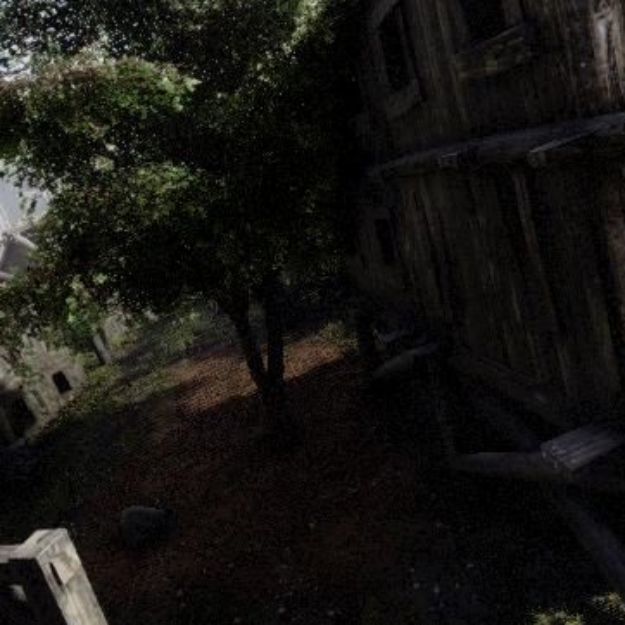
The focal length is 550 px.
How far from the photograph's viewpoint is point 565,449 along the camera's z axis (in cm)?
519

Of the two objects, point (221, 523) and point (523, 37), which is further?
point (221, 523)

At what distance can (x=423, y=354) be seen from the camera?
8259 millimetres

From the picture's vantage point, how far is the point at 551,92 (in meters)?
4.63

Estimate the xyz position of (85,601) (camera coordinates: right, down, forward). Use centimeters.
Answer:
(-169, 214, 418)

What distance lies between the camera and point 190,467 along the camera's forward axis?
14143mm

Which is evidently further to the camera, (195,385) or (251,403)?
(195,385)

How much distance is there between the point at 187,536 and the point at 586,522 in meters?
7.97

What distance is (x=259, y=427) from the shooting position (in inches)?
594

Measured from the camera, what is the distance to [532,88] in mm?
4845

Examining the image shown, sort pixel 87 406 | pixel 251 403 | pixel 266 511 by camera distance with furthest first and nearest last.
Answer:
pixel 87 406 > pixel 251 403 > pixel 266 511

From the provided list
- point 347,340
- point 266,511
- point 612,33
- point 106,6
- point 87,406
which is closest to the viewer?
point 612,33

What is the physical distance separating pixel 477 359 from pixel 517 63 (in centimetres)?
402

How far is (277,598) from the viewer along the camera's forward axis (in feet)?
30.8

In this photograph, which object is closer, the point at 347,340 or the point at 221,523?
the point at 221,523

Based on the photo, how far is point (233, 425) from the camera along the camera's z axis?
51.0 feet

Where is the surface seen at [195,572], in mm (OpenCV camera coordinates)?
(-2199, 4864, 10588)

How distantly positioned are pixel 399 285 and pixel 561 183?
195 inches

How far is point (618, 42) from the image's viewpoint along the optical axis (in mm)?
4040

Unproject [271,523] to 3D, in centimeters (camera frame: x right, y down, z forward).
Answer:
(-81, 418, 1117)

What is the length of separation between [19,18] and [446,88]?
810 centimetres

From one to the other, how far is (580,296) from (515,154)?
145cm

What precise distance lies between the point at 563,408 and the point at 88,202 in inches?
253
